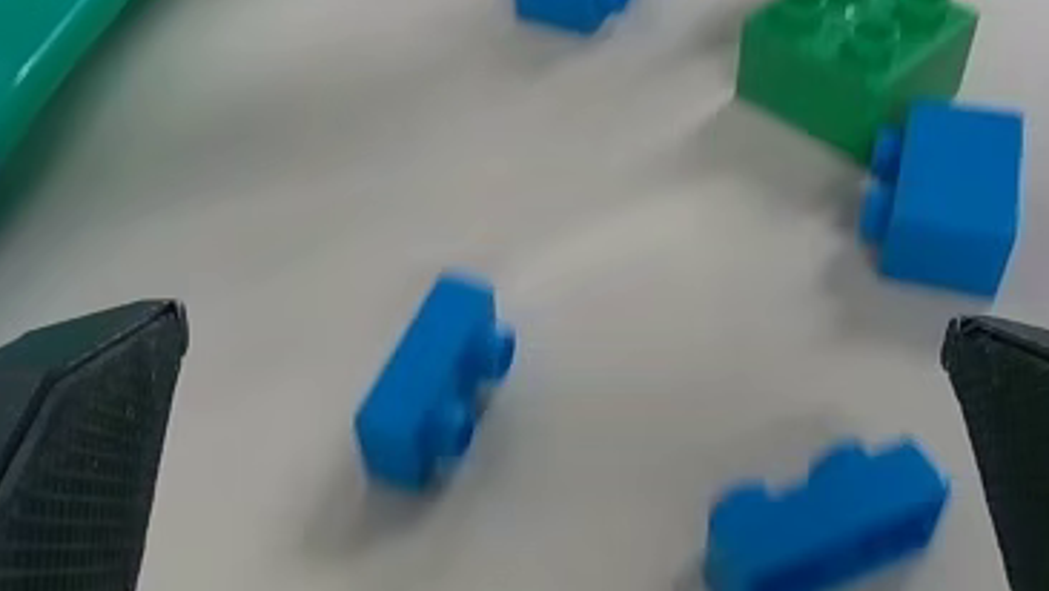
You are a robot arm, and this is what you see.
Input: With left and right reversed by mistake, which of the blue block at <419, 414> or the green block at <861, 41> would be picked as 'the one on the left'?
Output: the green block
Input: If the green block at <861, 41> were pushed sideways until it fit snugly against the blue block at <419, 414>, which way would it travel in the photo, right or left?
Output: left
